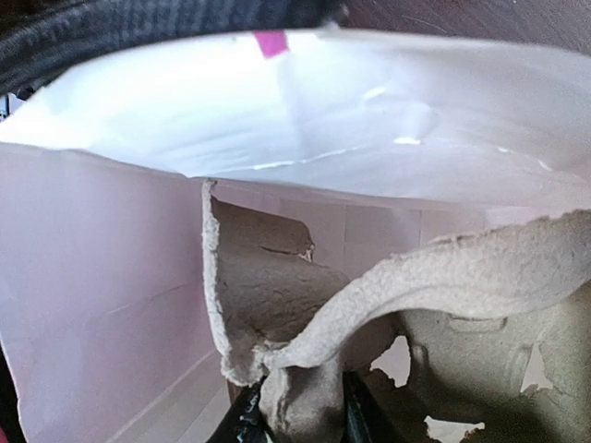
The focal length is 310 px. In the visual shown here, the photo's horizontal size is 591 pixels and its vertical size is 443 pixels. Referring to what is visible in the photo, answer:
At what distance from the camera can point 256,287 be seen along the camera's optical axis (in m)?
0.089

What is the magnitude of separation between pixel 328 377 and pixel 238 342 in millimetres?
24

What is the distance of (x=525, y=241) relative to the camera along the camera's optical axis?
0.046 metres

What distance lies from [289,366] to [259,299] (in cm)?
2.5

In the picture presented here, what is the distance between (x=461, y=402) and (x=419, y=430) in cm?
1.9

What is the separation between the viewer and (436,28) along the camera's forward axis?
0.938 feet

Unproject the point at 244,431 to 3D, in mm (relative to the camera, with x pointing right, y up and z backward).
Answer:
(-13, -50, -61)

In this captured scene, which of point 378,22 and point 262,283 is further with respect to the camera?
point 378,22

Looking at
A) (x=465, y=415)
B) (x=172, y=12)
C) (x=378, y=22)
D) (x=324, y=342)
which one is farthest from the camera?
(x=378, y=22)

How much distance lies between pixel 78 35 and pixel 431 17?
375 mm

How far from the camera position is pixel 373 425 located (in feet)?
0.201

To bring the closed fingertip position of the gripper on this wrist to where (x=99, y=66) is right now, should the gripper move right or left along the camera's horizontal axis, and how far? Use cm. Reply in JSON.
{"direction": "left", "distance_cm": 3.3}

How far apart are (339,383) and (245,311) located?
31 mm

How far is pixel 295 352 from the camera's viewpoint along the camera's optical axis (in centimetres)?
6.2

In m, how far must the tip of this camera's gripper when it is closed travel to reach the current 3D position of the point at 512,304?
0.069

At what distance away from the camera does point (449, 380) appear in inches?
3.33

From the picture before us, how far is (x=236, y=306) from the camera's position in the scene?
8.0 centimetres

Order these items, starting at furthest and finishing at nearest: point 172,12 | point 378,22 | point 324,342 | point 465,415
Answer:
point 378,22
point 465,415
point 324,342
point 172,12

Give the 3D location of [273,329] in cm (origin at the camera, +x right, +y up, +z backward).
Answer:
(-0.7, -3.0, -8.3)

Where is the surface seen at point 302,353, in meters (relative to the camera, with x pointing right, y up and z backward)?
(0.000, -0.028, -0.061)

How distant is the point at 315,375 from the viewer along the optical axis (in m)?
0.066

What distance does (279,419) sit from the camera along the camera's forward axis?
0.209 feet

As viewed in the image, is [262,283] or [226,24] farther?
[262,283]

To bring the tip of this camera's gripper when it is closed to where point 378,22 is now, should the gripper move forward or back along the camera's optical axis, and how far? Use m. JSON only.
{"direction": "forward", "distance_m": 0.210}

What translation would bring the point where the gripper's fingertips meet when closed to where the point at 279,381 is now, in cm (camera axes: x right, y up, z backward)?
(-0.6, 1.7, 2.7)

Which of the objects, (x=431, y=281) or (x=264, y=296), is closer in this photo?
(x=431, y=281)

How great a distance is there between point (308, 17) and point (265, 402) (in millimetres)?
77
